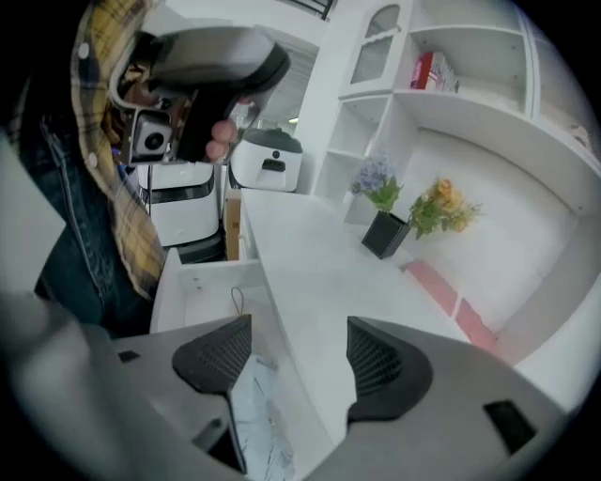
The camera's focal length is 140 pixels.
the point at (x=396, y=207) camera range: 0.545 m
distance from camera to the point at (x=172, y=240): 0.782 m
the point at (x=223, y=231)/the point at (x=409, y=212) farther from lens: the point at (x=223, y=231)
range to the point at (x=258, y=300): 0.330 m
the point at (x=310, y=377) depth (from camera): 0.131 m
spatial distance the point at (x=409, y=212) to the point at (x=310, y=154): 0.980 m
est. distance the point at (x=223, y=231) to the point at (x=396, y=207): 1.187 m
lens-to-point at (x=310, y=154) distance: 1.120 m
